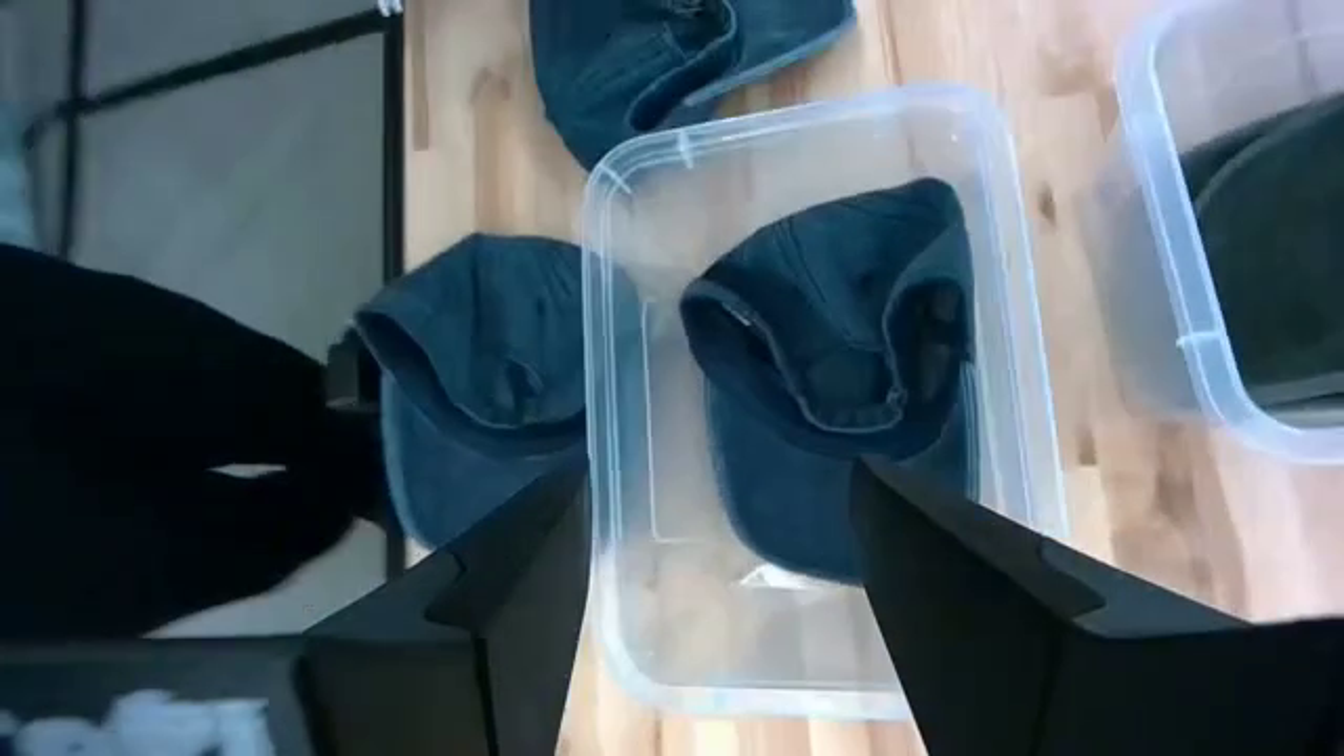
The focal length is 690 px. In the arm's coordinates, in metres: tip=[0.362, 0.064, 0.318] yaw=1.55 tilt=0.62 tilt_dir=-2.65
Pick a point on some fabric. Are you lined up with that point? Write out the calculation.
Fabric: pixel (828, 307)
Going straight down, the gripper lands at: (865, 499)
Gap right in the picture ~ -0.012 m
Gap up in the picture ~ 0.107 m
Picture right, in the arm's axes = (cos(yaw), sin(yaw)) = (cos(1.55), sin(1.55)) = (0.021, 1.000)
Picture up, in the arm's axes = (-sin(yaw), cos(yaw)) = (-1.000, 0.021)
Move = gap right * picture right + gap up * picture up = -0.012 * (0.021, 1.000) + 0.107 * (-1.000, 0.021) = (-0.107, -0.010) m
New position = tip + move = (0.362, 0.064) + (-0.107, -0.010) = (0.255, 0.054) m
Distance to move = sqrt((-0.107)**2 + (-0.010)**2) = 0.107 m
Lined up (within 0.02 m)? 0.107 >= 0.02, so no
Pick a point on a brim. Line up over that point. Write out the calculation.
Brim: pixel (450, 484)
Going straight down, the gripper lands at: (865, 499)
Gap right in the picture ~ -0.259 m
Gap up in the picture ~ 0.009 m
Picture right, in the arm's axes = (cos(yaw), sin(yaw)) = (cos(1.55), sin(1.55)) = (0.021, 1.000)
Picture up, in the arm's axes = (-sin(yaw), cos(yaw)) = (-1.000, 0.021)
Move = gap right * picture right + gap up * picture up = -0.259 * (0.021, 1.000) + 0.009 * (-1.000, 0.021) = (-0.014, -0.259) m
New position = tip + move = (0.362, 0.064) + (-0.014, -0.259) = (0.348, -0.195) m
Distance to move = sqrt((-0.014)**2 + (-0.259)**2) = 0.259 m
Lined up before moving (within 0.02 m)? 0.259 >= 0.02, so no
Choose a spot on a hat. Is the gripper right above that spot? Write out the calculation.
Hat: pixel (469, 328)
Going straight down, the gripper lands at: (865, 499)
Gap right in the picture ~ -0.252 m
Gap up in the picture ~ 0.114 m
Picture right, in the arm's axes = (cos(yaw), sin(yaw)) = (cos(1.55), sin(1.55)) = (0.021, 1.000)
Picture up, in the arm's axes = (-sin(yaw), cos(yaw)) = (-1.000, 0.021)
Move = gap right * picture right + gap up * picture up = -0.252 * (0.021, 1.000) + 0.114 * (-1.000, 0.021) = (-0.119, -0.250) m
New position = tip + move = (0.362, 0.064) + (-0.119, -0.250) = (0.243, -0.186) m
Distance to move = sqrt((-0.119)**2 + (-0.250)**2) = 0.277 m
Lined up (within 0.02 m)? 0.277 >= 0.02, so no
